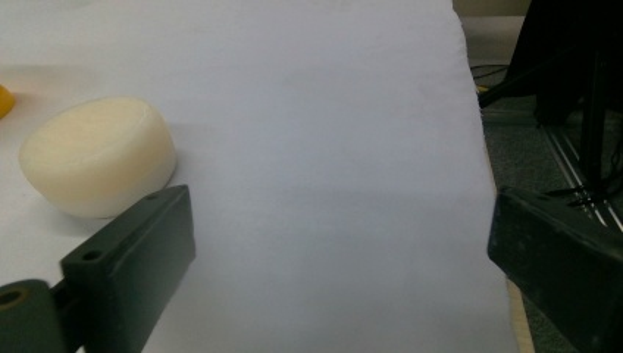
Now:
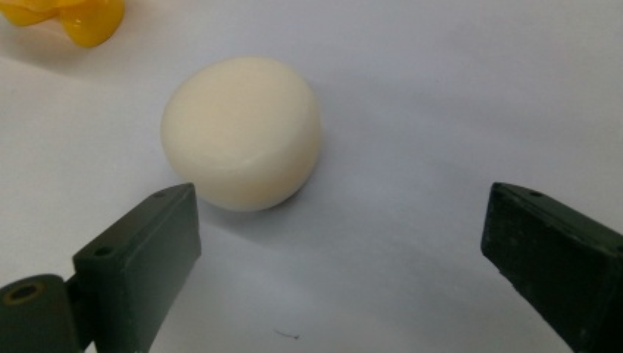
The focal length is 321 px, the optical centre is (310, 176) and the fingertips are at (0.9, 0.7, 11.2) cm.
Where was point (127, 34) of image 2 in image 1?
[14, 118]
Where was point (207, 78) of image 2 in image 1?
[69, 113]
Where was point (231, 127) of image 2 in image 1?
[84, 137]
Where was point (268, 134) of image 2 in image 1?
[115, 136]
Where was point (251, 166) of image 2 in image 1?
[99, 158]
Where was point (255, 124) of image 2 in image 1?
[105, 131]
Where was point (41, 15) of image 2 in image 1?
out of view
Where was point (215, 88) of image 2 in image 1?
[74, 118]
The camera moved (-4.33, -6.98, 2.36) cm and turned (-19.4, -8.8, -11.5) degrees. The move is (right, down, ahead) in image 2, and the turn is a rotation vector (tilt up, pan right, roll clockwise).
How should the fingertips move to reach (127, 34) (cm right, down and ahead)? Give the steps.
Same point in image 1: (14, 118)
Lens distortion: small
Corrected for the turn = (14, 118) rotated by (19.4, 8.8, 11.5) degrees = (86, -49)
Parallax in y = -49 − 34 = -83 px
Pixels from centre = -49 − 176 = -225 px
Depth = (focal length × move down − pixels from centre × move ahead) / parallax = (321 × (-6.98) − (-225) × 2.36) / (-83) = (-2240.58 − (-531)) / (-83) = -1709.58 / (-83) = 20.6 cm
Right of the camera ≈ -11.9 cm
Down from the camera ≈ -9.2 cm
Offset = (right, down, depth) − fingertips = (-11.9, -9.2, 20.6) − (0.9, 0.7, 11.2) = (-12.8, -9.9, 9.4) cm
Would closing now pinch that exact spot? no
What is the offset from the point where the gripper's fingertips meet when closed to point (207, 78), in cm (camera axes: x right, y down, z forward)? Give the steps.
Same point in image 1: (69, 113)
Lens distortion: small
Corrected for the turn = (69, 113) rotated by (19.4, 8.8, 11.5) degrees = (137, -47)
Parallax in y = -47 − 78 = -125 px
Pixels from centre = -47 − 176 = -223 px
Depth = (focal length × move down − pixels from centre × move ahead) / parallax = (321 × (-6.98) − (-223) × 2.36) / (-125) = (-2240.58 − (-526.28)) / (-125) = -1714.3 / (-125) = 13.7 cm
Right of the camera = (x − centre x) × depth / focal length = (207 − 310) × 13.7 / 321 = -4.4 cm
Down from the camera = (y − centre y) × depth / focal length = (78 − 176) × 13.7 / 321 = -4.2 cm
Offset = (right, down, depth) − fingertips = (-4.4, -4.2, 13.7) − (0.9, 0.7, 11.2) = (-5.3, -4.9, 2.5) cm
Would closing now pinch that exact spot? no
